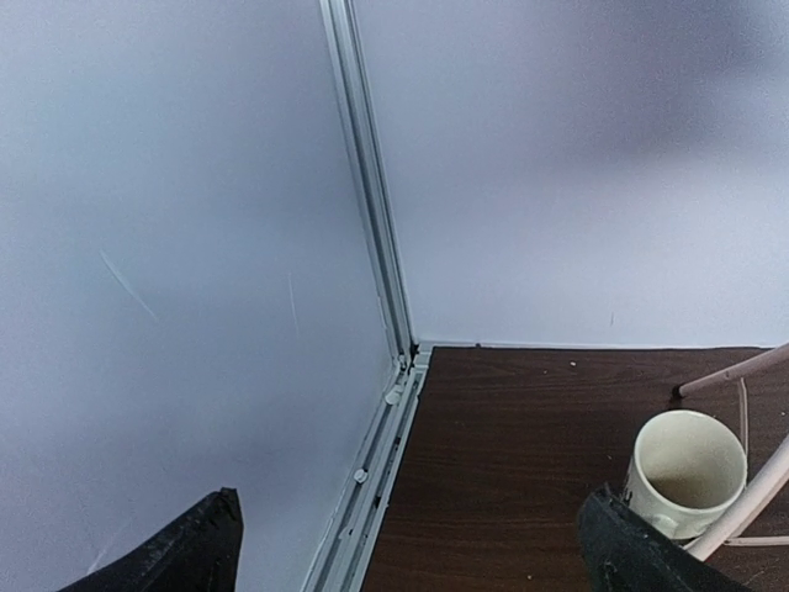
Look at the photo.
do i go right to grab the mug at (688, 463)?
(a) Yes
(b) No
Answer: (a)
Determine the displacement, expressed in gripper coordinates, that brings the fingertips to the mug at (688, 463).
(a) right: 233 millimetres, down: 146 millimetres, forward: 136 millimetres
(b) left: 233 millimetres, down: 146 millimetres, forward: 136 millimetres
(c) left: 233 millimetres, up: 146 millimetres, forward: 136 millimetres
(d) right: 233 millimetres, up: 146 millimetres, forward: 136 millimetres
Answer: (a)
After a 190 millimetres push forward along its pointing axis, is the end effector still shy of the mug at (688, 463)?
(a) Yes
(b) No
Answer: (b)
